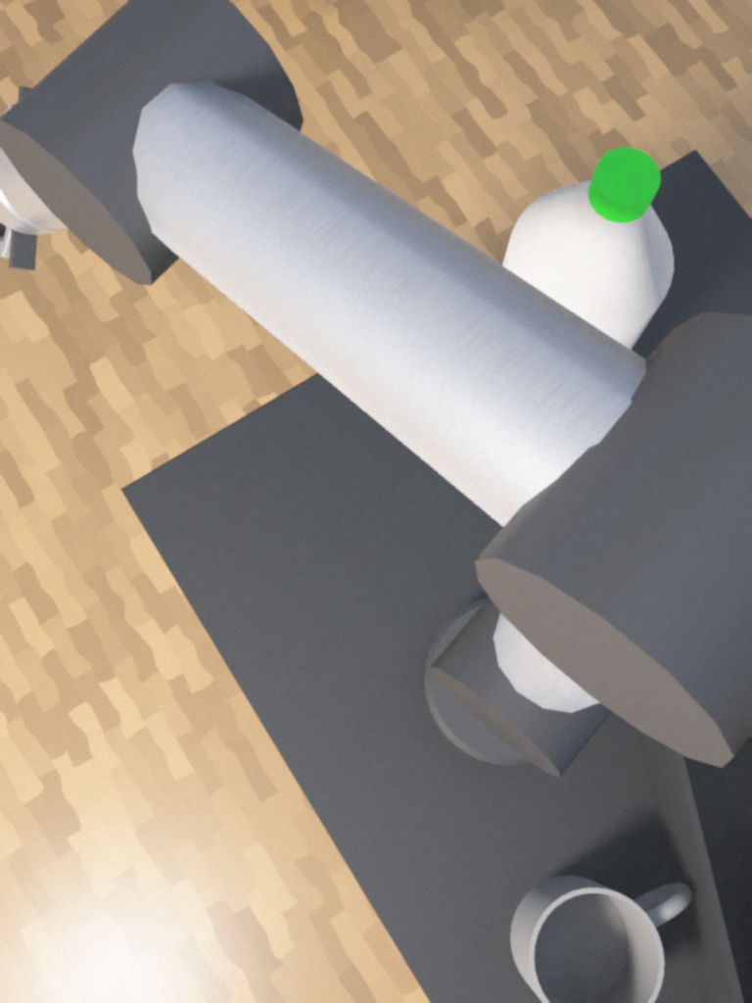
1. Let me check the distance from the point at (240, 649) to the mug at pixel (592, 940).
The distance is about 30 cm.
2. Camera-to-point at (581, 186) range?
Estimated at 52 cm.
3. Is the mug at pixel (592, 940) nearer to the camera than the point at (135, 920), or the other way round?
The mug at pixel (592, 940) sits closer.
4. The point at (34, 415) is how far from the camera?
Roughly 143 cm from the viewpoint.
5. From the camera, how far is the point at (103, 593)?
About 137 cm.
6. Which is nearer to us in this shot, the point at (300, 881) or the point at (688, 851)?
Going with the point at (688, 851).
